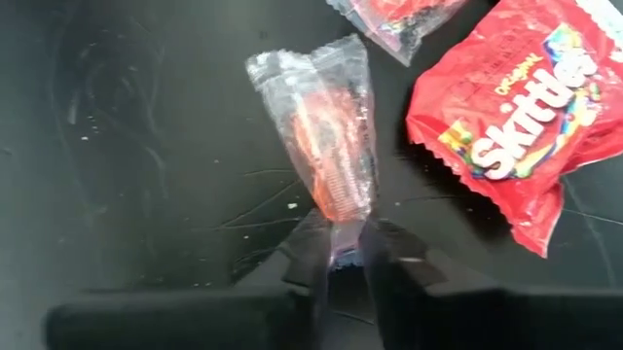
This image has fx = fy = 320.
Depth estimate for the point at [344, 268], please.
10.8 centimeters
Depth estimate for the point at [535, 26], please.
10.5 centimeters
Depth estimate for the point at [229, 52], please.
11.4 centimeters
